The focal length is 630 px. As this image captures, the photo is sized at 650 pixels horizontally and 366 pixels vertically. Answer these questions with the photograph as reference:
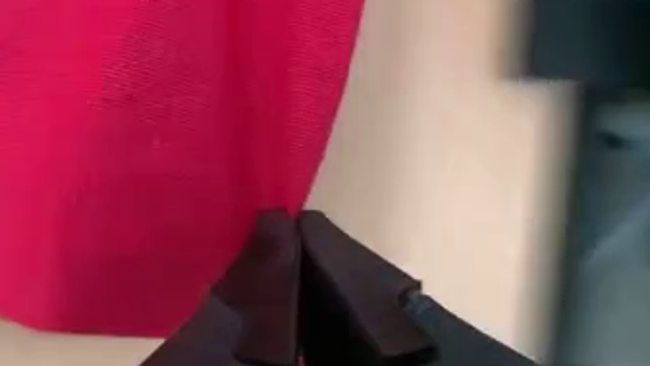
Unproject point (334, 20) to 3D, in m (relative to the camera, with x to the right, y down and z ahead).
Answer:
(0.002, -0.035, 0.133)

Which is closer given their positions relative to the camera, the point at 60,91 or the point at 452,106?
the point at 60,91

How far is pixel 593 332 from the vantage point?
19.8cm

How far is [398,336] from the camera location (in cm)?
6.6

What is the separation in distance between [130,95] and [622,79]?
134 millimetres

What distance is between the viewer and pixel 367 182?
0.16m

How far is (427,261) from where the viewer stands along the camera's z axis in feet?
0.56

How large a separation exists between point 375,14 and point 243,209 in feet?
0.20

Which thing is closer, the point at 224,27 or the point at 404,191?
the point at 224,27

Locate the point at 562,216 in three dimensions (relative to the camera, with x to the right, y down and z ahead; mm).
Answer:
(66, 9, 188)

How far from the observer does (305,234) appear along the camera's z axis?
0.09 m

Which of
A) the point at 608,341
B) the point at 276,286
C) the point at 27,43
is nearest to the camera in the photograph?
the point at 276,286

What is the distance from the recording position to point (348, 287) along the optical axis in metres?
0.08

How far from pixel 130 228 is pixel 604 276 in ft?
0.46

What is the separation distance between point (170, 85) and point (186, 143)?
0.49 inches

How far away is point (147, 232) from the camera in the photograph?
0.421ft

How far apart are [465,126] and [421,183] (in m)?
0.02

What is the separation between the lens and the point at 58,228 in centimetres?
12.3

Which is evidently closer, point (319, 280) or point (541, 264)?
point (319, 280)

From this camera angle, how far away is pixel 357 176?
158 millimetres

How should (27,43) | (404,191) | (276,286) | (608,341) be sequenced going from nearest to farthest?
(276,286), (27,43), (404,191), (608,341)

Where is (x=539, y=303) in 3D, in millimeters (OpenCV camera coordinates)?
(59, 33, 189)
